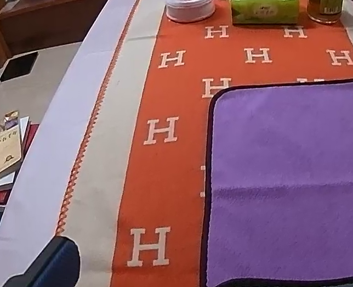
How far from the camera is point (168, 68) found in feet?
1.904

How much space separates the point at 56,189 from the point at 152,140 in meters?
0.149

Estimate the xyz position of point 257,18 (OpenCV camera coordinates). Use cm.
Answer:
(15.6, -24.9, 62.4)

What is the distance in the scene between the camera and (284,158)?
40.5 cm

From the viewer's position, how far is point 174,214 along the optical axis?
0.385 metres

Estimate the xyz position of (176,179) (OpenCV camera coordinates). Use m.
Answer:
(-0.001, 0.045, 0.418)

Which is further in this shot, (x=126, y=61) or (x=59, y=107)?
(x=126, y=61)

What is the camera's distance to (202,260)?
1.106ft

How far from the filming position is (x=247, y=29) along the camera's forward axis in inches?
24.87

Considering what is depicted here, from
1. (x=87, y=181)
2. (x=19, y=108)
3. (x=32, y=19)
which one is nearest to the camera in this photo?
(x=87, y=181)

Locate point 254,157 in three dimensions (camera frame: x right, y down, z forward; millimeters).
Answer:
(97, 18, 413)

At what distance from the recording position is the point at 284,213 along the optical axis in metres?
0.355

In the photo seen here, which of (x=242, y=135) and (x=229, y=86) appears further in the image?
(x=229, y=86)

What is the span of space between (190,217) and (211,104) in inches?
7.15

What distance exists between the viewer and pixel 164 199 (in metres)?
0.402

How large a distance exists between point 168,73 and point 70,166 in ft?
0.750

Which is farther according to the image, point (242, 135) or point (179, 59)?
point (179, 59)

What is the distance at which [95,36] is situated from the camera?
71.2cm

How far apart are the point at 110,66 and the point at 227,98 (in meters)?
0.248

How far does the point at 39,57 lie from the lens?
89.18 inches

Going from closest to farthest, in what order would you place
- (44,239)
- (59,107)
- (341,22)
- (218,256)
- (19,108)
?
(218,256), (44,239), (59,107), (341,22), (19,108)

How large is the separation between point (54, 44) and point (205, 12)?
1945mm

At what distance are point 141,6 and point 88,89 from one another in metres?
0.319
